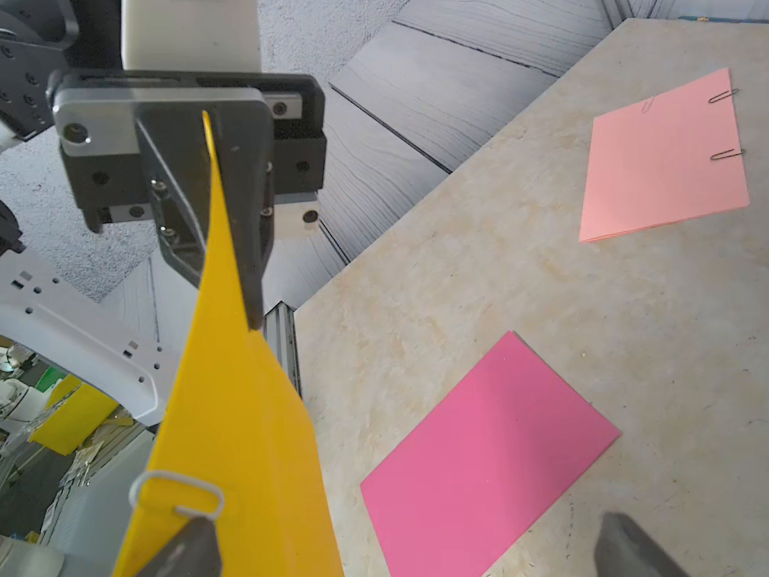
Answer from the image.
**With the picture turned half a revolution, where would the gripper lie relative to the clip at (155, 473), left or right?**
left

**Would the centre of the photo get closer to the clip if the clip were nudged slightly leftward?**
no

